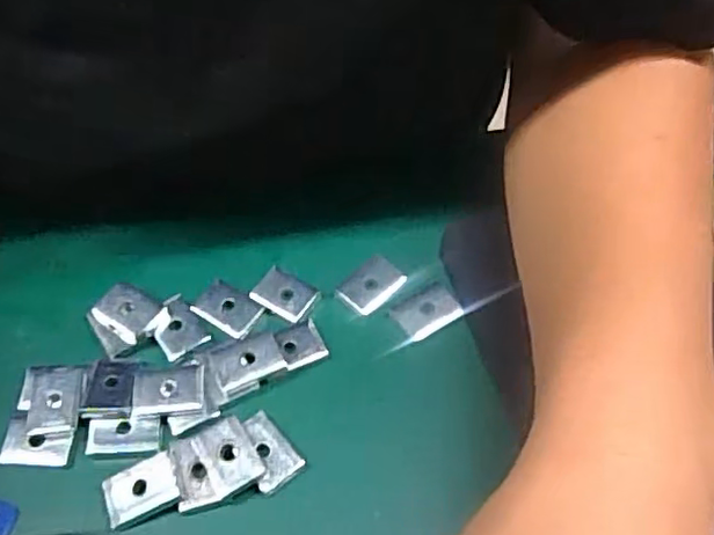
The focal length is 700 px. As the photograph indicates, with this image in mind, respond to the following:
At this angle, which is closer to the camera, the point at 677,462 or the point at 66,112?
the point at 677,462

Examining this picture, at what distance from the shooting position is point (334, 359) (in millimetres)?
298

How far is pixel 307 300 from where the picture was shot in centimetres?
31.1

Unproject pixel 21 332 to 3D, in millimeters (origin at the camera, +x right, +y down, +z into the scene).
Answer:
(-149, 29, 306)

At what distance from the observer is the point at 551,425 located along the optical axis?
196 millimetres

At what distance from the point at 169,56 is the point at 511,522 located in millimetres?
180

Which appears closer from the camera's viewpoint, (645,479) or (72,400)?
(645,479)

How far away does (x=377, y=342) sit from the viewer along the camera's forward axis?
305 millimetres

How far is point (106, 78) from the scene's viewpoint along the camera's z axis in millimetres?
240

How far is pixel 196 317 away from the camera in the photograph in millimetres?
304

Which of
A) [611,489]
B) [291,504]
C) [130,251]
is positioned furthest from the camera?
[130,251]

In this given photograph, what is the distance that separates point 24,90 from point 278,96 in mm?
92

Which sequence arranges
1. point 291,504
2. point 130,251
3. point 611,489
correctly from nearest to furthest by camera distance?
point 611,489 < point 291,504 < point 130,251

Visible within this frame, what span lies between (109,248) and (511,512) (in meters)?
0.225

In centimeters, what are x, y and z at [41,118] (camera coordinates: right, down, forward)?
(-11.7, -5.5, 25.6)

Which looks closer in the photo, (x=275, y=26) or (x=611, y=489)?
(x=611, y=489)

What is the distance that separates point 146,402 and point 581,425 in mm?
169

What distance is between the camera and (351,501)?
267mm

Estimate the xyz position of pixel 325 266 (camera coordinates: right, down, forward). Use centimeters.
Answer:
(-1.5, 0.0, 32.6)

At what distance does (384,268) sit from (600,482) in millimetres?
161

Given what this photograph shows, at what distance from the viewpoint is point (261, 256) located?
13.01 inches

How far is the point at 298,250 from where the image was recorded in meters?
0.330
